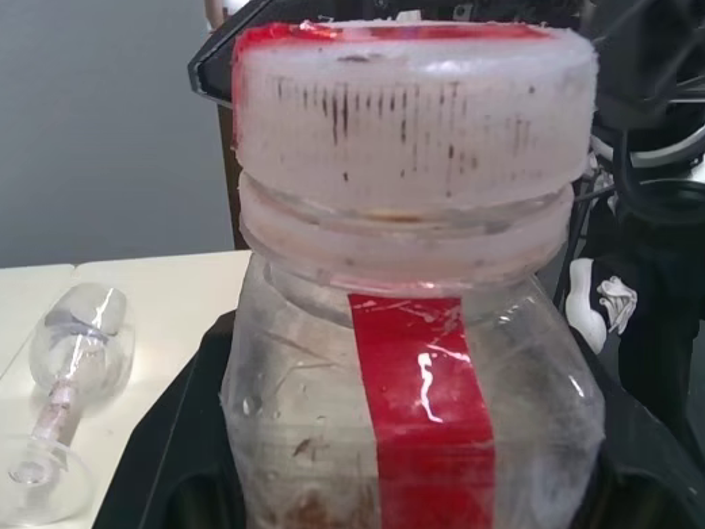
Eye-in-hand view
Guess how far the spot at pixel x=282, y=509 is from the lens. Measure in centimetres.
Its depth is about 5.9 cm.

Verify: the spot at pixel x=458, y=299 has smaller depth from the camera than the spot at pixel x=98, y=371.
yes

How far is the spot at pixel x=598, y=452 from where the picture was taken, in centimetres?
I'd say 6.1 cm.

In this picture, how far from the camera is the spot at pixel x=72, y=314, in centimetres?
Maybe 37.7 cm.

Give the depth of the spot at pixel x=38, y=495 relative to the camera. Measure in centimetres.
The spot at pixel x=38, y=495 sits about 30.5 cm away.

Estimate how far the spot at pixel x=458, y=299 lies from the spot at pixel x=195, y=372 in the physical scene. Measure in centimetres.
roughly 3.5 cm

